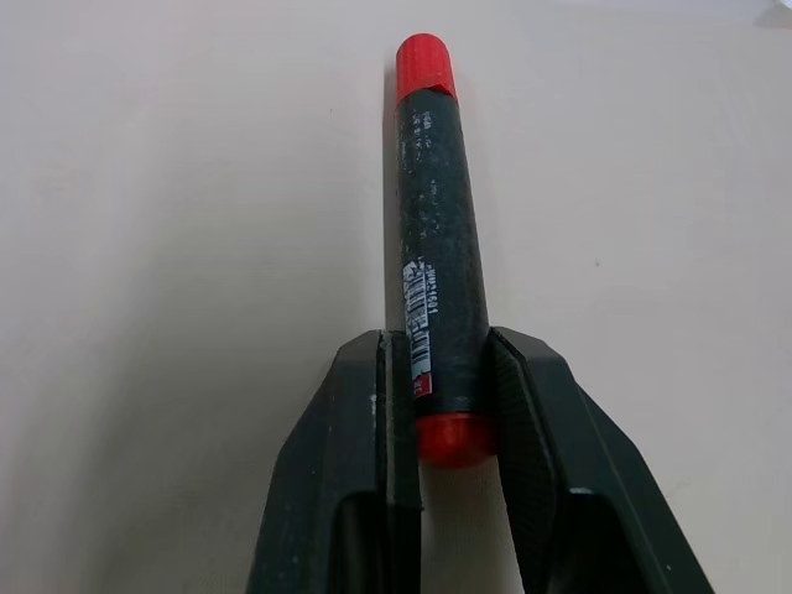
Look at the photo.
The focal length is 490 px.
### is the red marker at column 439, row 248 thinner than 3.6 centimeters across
Yep.

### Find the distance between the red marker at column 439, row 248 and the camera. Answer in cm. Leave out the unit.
10

